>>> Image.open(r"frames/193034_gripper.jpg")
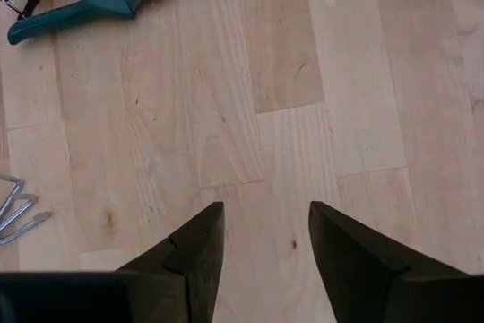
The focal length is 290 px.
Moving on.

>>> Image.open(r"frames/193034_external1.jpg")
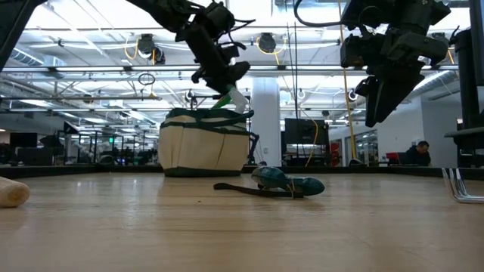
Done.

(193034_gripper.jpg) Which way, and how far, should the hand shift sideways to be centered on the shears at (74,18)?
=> Left: 13.0 cm.
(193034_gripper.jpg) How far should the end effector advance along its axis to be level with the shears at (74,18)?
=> 13.9 cm.
